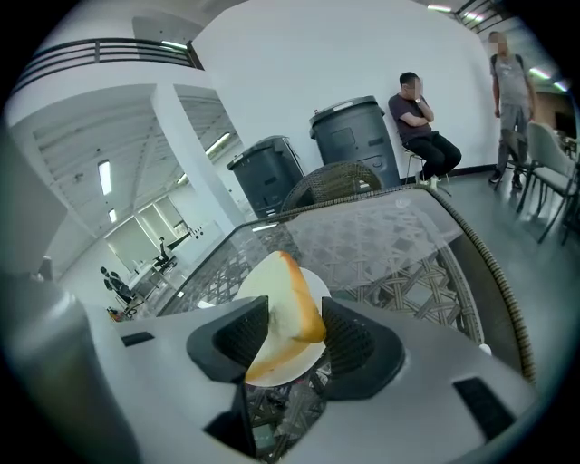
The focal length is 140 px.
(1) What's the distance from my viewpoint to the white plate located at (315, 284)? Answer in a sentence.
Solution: It's about 15.5 cm away.
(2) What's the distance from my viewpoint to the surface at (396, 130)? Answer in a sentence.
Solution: It's about 105.8 cm away.
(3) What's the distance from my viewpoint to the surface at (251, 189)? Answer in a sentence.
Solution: It's about 125.9 cm away.
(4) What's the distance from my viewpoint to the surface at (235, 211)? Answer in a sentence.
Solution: It's about 150.2 cm away.
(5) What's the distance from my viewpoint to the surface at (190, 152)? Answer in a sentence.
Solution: It's about 107.8 cm away.
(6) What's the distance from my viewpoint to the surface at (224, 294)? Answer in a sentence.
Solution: It's about 25.1 cm away.
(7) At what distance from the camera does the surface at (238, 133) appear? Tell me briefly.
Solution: Somewhere near 169.1 cm.
